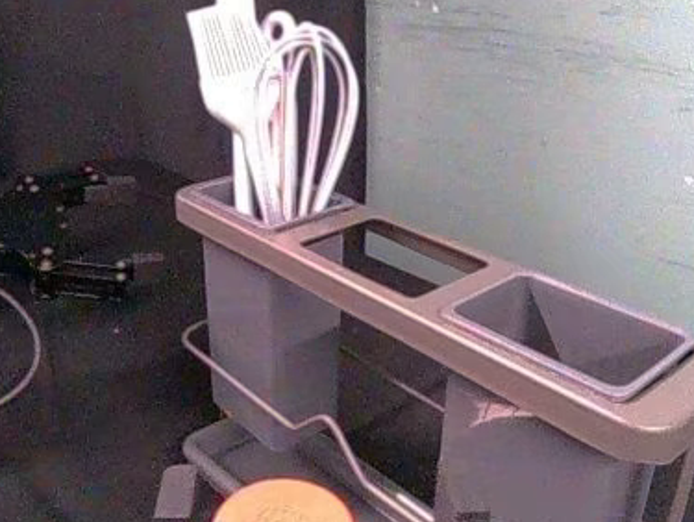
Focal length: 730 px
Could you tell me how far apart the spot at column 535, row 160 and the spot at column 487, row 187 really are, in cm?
approx 8.0 cm
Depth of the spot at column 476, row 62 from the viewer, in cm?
89.1 cm from the camera.
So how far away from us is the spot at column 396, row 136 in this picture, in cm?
Approximately 101.6 cm.
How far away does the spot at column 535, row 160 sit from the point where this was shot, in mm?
I'd estimate 880 mm.
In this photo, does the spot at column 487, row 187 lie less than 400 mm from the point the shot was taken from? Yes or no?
No.
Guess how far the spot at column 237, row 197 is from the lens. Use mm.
Somewhere near 353 mm.
